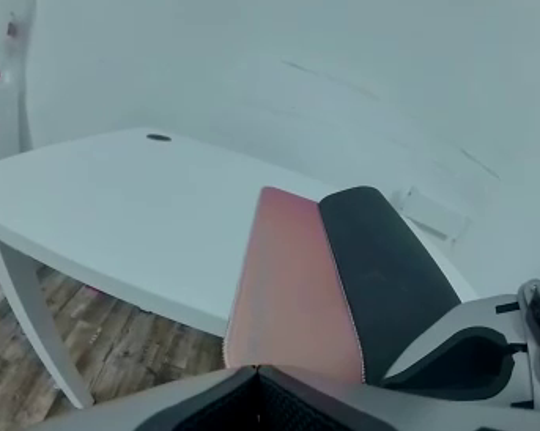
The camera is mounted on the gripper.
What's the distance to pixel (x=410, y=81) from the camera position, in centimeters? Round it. 75 cm or so.
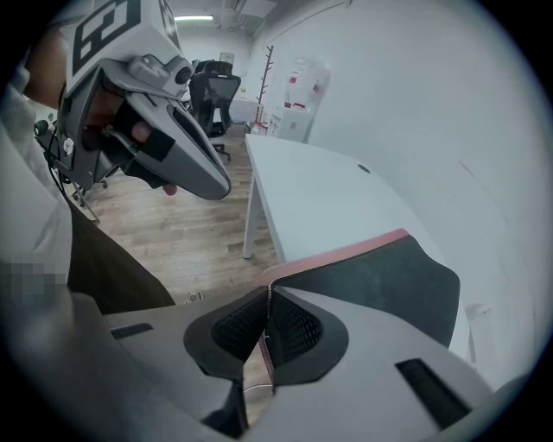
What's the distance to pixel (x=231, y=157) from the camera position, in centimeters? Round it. 181 cm or so.
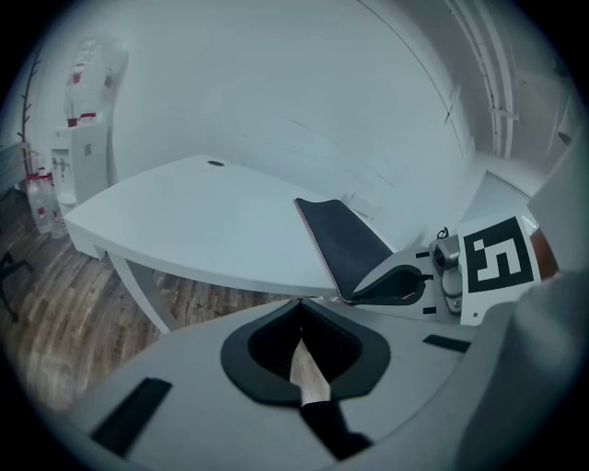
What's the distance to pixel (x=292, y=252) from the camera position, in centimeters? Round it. 24 cm or so.
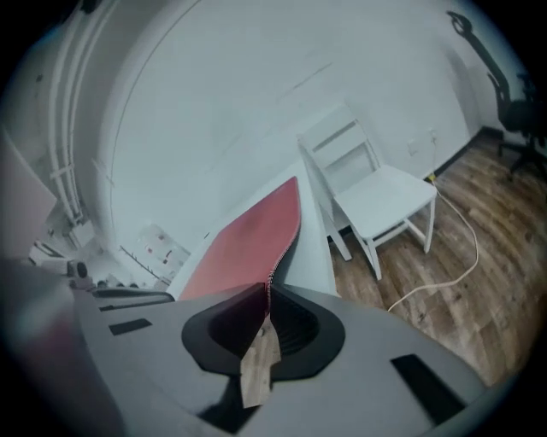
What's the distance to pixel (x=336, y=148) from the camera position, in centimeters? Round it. 63 cm or so.
